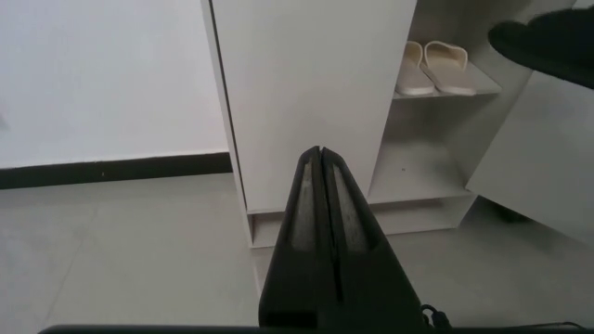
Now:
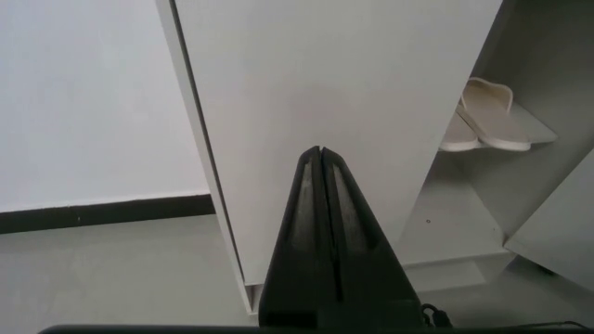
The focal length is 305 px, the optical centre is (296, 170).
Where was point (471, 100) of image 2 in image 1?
[433, 61]
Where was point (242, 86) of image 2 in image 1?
[254, 20]
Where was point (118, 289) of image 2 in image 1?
[139, 229]
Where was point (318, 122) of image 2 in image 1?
[306, 52]
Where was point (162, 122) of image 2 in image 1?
[180, 84]
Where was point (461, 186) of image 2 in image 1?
[433, 144]
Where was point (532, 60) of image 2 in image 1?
[483, 30]
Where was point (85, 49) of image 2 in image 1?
[121, 17]
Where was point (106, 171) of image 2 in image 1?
[129, 128]
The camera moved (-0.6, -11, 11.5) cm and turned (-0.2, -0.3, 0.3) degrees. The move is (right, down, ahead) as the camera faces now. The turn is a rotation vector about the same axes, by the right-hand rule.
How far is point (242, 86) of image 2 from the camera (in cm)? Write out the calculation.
Match in image 1: (254, 20)
Lens distortion: small
With the camera's turn undone = (254, 20) rotated by (0.2, 0.3, -0.3) degrees = (255, 19)
Parallax in y = 19 − 86 = -67 px
Pixels from centre = 19 − 170 = -151 px
Depth = (focal length × move down − pixels from centre × move ahead) / parallax = (305 × (-11) − (-151) × 11.5) / (-67) = (-3355 − (-1736.5)) / (-67) = -1618.5 / (-67) = 24.2 cm
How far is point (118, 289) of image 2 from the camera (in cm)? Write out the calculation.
Match in image 1: (139, 229)
Lens distortion: small
With the camera's turn undone = (139, 229) rotated by (0.2, 0.3, -0.3) degrees = (141, 229)
Parallax in y = 229 − 289 = -60 px
Pixels from centre = 229 − 170 = 59 px
Depth = (focal length × move down − pixels from centre × move ahead) / parallax = (305 × (-11) − 59 × 11.5) / (-60) = (-3355 − 678.5) / (-60) = -4033.5 / (-60) = 67.2 cm
